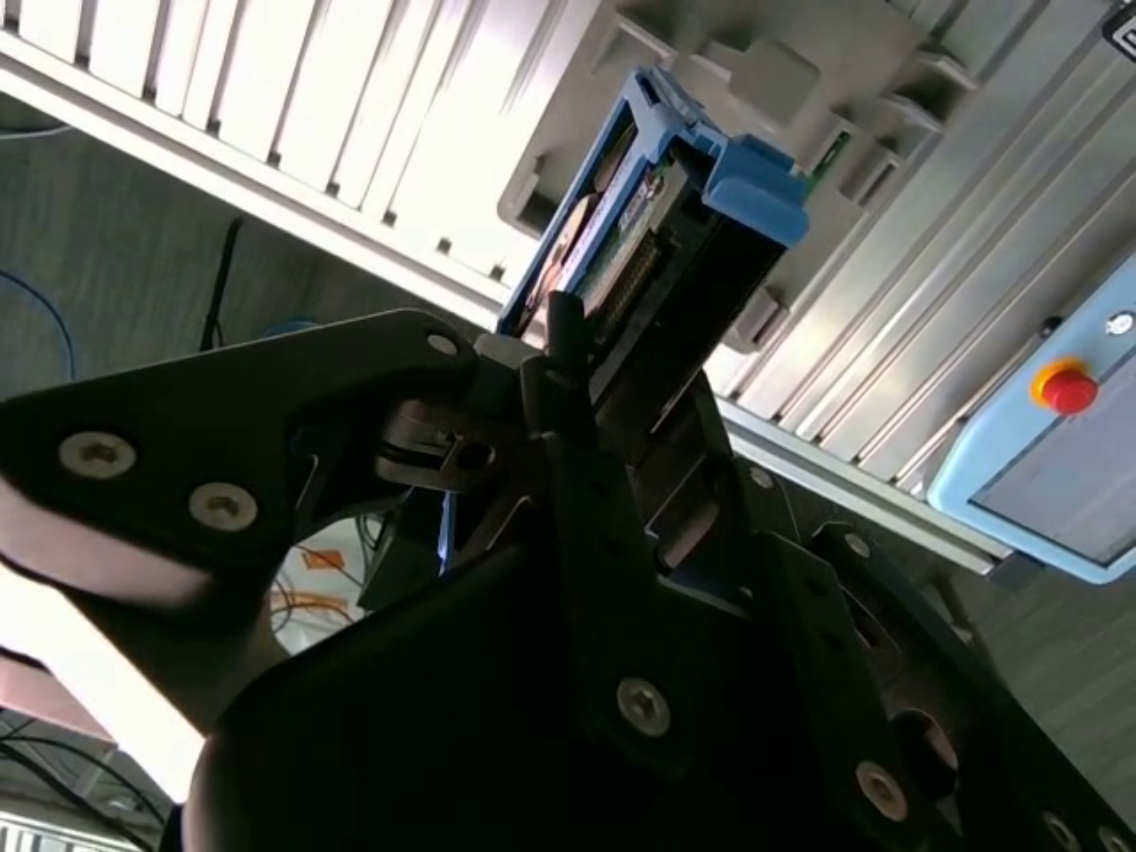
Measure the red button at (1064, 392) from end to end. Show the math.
Actual size ≈ 3.8 cm
Edges: (1047, 364), (1078, 413)
Size in the image = √((1078 − 1047)² + (413 − 364)²) = 58 px
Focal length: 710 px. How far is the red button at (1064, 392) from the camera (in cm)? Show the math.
Depth = focal length × actual size / size in the image = 710 × 3.8 / 58 = 46.5 cm
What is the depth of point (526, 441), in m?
0.104
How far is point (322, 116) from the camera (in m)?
0.432
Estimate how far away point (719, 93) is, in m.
0.411
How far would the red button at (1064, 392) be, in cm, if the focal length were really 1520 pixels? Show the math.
Depth = focal length × actual size / size in the image = 1520 × 3.8 / 58 = 99.6 cm
